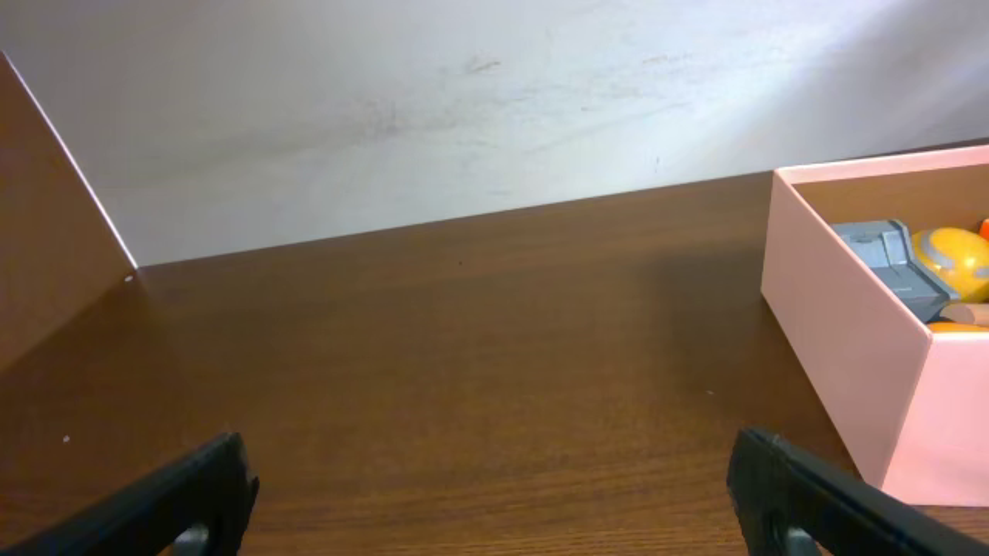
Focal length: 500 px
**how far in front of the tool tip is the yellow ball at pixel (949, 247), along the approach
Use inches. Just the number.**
8.6

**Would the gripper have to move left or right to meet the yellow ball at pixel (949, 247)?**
right

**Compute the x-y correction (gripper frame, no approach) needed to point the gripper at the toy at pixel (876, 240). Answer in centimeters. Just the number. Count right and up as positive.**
22.9, -3.8

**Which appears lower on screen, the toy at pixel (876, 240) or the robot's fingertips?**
the robot's fingertips

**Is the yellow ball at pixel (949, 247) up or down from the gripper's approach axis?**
down

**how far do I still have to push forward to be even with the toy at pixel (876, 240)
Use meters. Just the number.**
0.209

